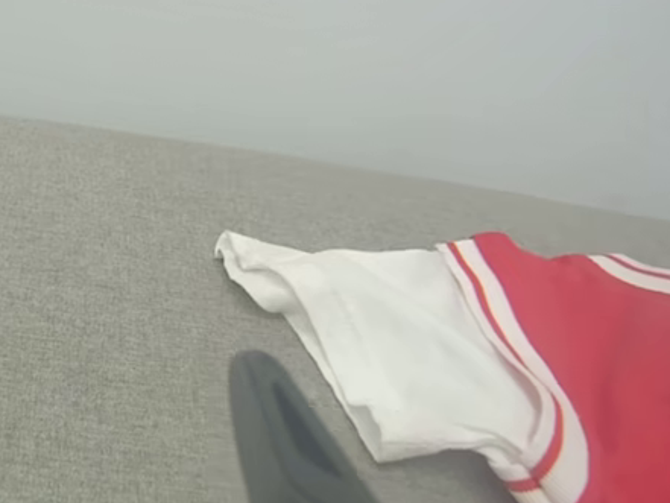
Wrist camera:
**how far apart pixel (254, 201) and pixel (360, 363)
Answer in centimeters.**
It comes to 13.3 centimeters.

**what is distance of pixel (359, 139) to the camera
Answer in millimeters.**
654 millimeters, roughly.

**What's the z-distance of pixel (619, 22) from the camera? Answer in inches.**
I'd say 25.8 inches.

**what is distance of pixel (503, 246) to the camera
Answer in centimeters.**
The depth is 37.7 centimeters.

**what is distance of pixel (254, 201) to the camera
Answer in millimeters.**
382 millimeters.

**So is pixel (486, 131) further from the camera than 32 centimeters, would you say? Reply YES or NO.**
YES

